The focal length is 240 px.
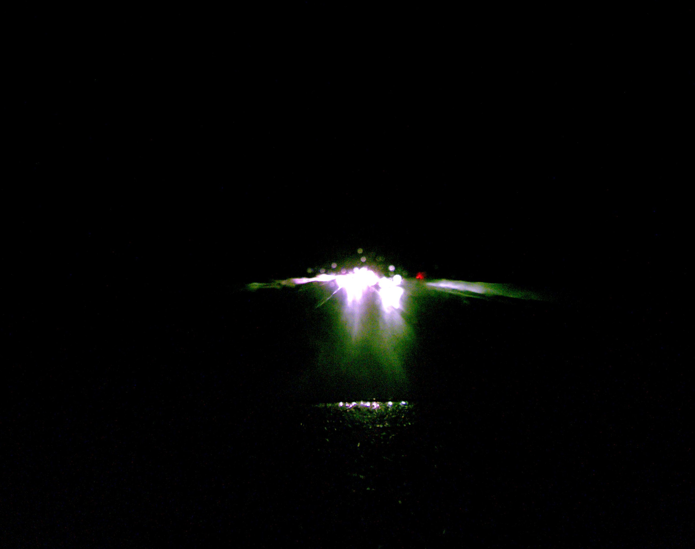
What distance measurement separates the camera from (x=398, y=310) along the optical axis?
10.8 meters

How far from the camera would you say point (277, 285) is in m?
28.5

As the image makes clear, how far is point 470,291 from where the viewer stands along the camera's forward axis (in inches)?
590

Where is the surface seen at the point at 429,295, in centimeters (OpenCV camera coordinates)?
(559, 127, 1698)

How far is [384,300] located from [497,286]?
590 centimetres

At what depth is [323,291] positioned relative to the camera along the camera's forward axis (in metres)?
24.5

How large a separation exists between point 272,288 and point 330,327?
69.6 ft

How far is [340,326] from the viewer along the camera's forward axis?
7923 mm

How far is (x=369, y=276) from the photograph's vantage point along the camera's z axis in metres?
75.5

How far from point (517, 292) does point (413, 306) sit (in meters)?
4.49

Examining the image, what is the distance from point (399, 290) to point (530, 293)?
12.8 metres

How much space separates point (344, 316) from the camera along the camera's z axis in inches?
383

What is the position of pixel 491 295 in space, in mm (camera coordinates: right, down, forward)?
(7502, 979, 12887)

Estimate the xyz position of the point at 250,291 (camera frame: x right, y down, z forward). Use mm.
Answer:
(-8554, 1210, 21176)

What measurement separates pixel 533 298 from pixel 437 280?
39.2ft

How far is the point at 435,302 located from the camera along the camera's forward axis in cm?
1294

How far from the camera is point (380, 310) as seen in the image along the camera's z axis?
10.9 meters

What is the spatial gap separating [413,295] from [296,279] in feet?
78.2
